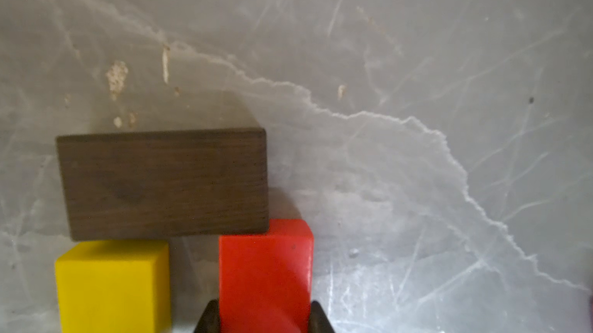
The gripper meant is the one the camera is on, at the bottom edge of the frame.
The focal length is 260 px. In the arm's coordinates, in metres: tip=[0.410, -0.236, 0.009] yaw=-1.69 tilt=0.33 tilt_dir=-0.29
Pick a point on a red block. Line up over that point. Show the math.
Red block: pixel (264, 261)
Where the gripper would land: (259, 315)
Offset right in the picture ~ 0.001 m
Offset up in the picture ~ 0.025 m
Picture right, in the arm's axes = (cos(yaw), sin(yaw)) = (cos(-1.69), sin(-1.69)) = (-0.119, -0.993)
Picture up, in the arm's axes = (-sin(yaw), cos(yaw)) = (0.993, -0.119)
Move = offset right * picture right + offset up * picture up = 0.001 * (-0.119, -0.993) + 0.025 * (0.993, -0.119) = (0.025, -0.004) m
New position = tip + move = (0.410, -0.236) + (0.025, -0.004) = (0.435, -0.240) m
Distance to move = sqrt(0.025**2 + (-0.004)**2) = 0.025 m
Lined up to begin with (within 0.02 m)? 0.025 >= 0.02, so no
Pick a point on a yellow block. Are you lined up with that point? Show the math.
Yellow block: pixel (113, 306)
Where the gripper would land: (259, 315)
Offset right in the picture ~ -0.047 m
Offset up in the picture ~ 0.013 m
Picture right, in the arm's axes = (cos(yaw), sin(yaw)) = (cos(-1.69), sin(-1.69)) = (-0.119, -0.993)
Picture up, in the arm's axes = (-sin(yaw), cos(yaw)) = (0.993, -0.119)
Move = offset right * picture right + offset up * picture up = -0.047 * (-0.119, -0.993) + 0.013 * (0.993, -0.119) = (0.019, 0.045) m
New position = tip + move = (0.410, -0.236) + (0.019, 0.045) = (0.429, -0.191) m
Distance to move = sqrt(0.019**2 + 0.045**2) = 0.049 m
Lined up (within 0.02 m)? 0.049 >= 0.02, so no
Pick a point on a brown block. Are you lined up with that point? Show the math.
Brown block: pixel (162, 183)
Where the gripper would land: (259, 315)
Offset right in the picture ~ -0.029 m
Offset up in the picture ~ 0.049 m
Picture right, in the arm's axes = (cos(yaw), sin(yaw)) = (cos(-1.69), sin(-1.69)) = (-0.119, -0.993)
Picture up, in the arm's axes = (-sin(yaw), cos(yaw)) = (0.993, -0.119)
Move = offset right * picture right + offset up * picture up = -0.029 * (-0.119, -0.993) + 0.049 * (0.993, -0.119) = (0.052, 0.023) m
New position = tip + move = (0.410, -0.236) + (0.052, 0.023) = (0.462, -0.213) m
Distance to move = sqrt(0.052**2 + 0.023**2) = 0.057 m
Lined up (within 0.02 m)? 0.057 >= 0.02, so no
